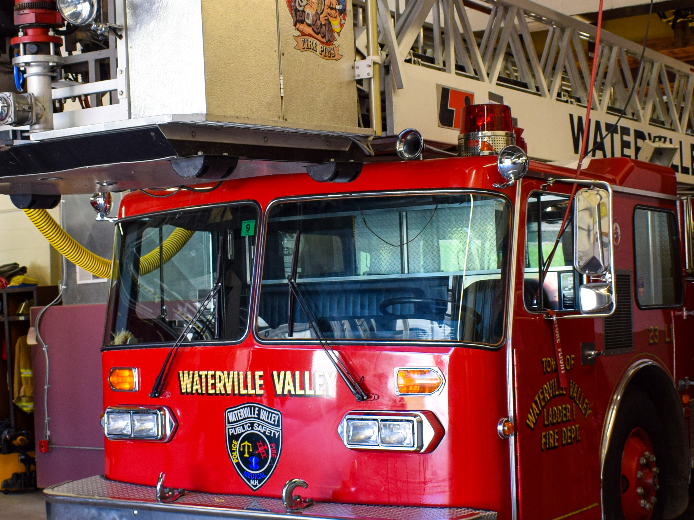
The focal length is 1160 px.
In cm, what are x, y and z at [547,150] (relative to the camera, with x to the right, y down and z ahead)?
(139, -76, 805)

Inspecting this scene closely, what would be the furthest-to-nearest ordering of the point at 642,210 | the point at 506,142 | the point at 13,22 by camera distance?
1. the point at 642,210
2. the point at 506,142
3. the point at 13,22

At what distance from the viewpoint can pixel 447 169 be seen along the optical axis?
5.61m

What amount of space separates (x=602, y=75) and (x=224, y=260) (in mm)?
4168

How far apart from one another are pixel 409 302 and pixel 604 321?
1.54 m

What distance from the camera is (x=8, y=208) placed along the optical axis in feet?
55.2

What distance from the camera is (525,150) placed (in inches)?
229

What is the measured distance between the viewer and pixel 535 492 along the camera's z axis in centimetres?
557

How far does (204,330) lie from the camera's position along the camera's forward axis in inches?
237

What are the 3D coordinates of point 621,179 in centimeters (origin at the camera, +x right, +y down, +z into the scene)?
(166, -49, 700)

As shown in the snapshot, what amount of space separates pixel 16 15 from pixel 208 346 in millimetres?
1974

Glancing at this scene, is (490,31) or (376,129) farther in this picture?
(490,31)

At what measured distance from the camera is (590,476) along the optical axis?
6165mm

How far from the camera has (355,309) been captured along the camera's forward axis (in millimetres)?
5599

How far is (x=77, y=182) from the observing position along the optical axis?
5532 millimetres

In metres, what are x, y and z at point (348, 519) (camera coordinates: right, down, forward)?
(0.01, 1.11, 4.98)

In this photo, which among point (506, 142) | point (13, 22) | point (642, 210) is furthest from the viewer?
point (642, 210)

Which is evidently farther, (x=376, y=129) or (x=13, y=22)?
(x=376, y=129)

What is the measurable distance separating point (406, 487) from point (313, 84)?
1.93 m

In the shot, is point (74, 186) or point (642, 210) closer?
point (74, 186)

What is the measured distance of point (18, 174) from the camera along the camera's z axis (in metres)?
5.17

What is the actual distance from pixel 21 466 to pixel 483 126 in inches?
270

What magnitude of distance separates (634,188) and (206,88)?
3394 millimetres
